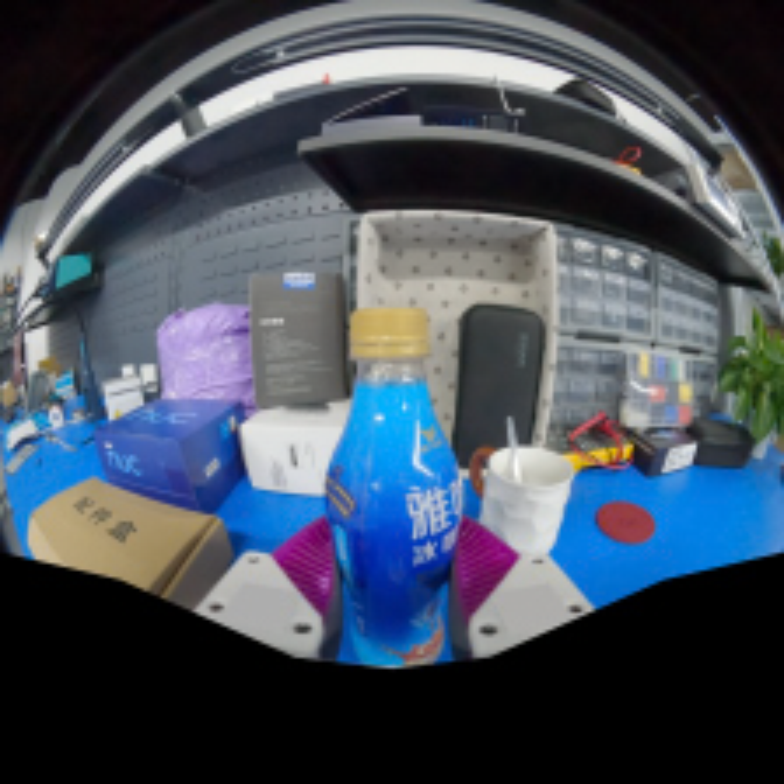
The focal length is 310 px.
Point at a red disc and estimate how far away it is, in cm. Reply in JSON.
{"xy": [621, 519], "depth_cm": 26.3}
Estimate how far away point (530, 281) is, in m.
0.398
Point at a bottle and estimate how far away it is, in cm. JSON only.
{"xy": [393, 477], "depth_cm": 9.2}
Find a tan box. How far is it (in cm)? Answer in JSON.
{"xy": [176, 554], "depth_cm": 16.1}
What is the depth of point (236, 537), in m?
0.274
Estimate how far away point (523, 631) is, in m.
0.054
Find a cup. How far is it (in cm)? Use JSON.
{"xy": [526, 512], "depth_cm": 21.8}
